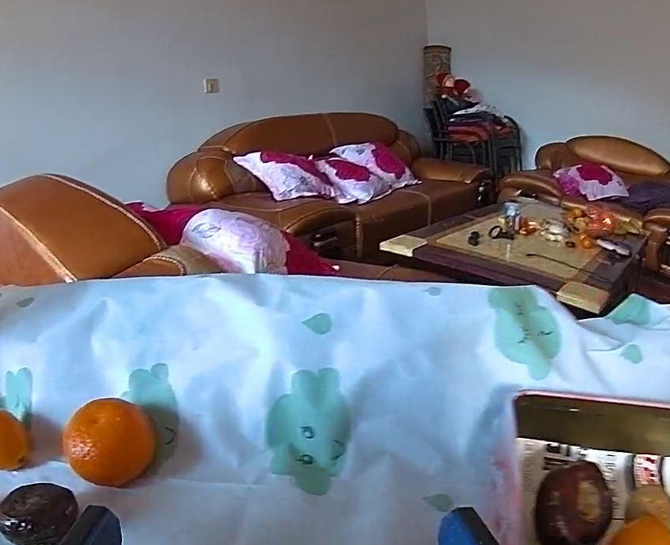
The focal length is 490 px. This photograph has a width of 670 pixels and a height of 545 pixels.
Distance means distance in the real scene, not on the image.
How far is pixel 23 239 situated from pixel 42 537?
3.554 ft

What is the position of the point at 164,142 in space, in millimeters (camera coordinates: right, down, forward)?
(-916, -763, 2527)

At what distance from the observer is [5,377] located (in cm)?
25.2

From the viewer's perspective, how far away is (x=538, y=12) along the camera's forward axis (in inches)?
143.11

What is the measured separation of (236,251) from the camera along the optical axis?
4.167ft

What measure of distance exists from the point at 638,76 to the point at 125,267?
418.0 cm

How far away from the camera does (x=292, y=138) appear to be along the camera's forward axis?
9.472 ft

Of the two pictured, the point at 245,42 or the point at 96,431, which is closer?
the point at 96,431

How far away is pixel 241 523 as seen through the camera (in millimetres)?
185

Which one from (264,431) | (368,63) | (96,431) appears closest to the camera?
(96,431)

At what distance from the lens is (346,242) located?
2283 mm

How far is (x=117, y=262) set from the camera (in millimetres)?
1035

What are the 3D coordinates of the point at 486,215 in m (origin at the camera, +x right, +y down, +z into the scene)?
(0.680, -0.278, 2.115)

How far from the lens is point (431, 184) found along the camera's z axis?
3.212 m

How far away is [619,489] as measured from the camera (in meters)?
0.190

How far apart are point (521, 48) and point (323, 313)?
14.752ft

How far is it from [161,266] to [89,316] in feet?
2.677

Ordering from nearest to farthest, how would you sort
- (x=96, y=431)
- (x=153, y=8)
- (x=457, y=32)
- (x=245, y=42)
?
(x=96, y=431), (x=153, y=8), (x=245, y=42), (x=457, y=32)

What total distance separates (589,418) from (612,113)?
4296 mm

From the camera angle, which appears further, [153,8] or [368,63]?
[368,63]

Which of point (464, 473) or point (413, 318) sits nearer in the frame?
point (464, 473)

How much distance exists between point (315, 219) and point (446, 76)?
2840 millimetres

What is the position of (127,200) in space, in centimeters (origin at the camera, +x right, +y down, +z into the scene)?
(-108.4, -42.5, 240.9)
